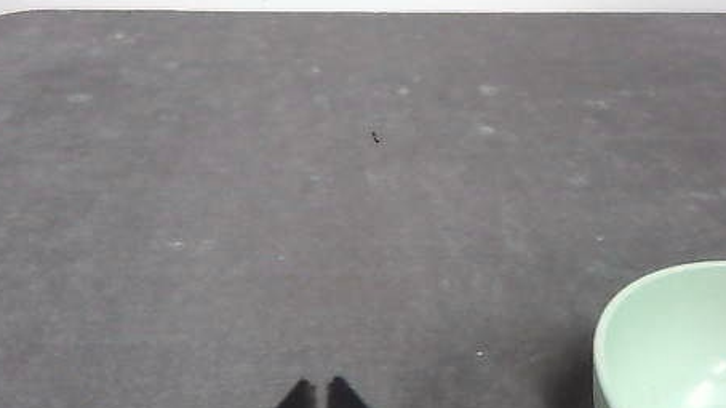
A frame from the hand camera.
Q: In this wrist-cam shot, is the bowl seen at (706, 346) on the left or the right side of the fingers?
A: Right, judging by the image.
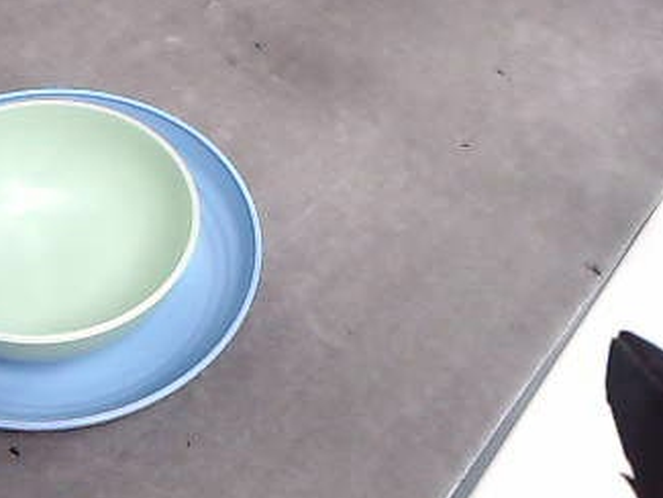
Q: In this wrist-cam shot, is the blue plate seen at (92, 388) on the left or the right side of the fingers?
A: Left, judging by the image.
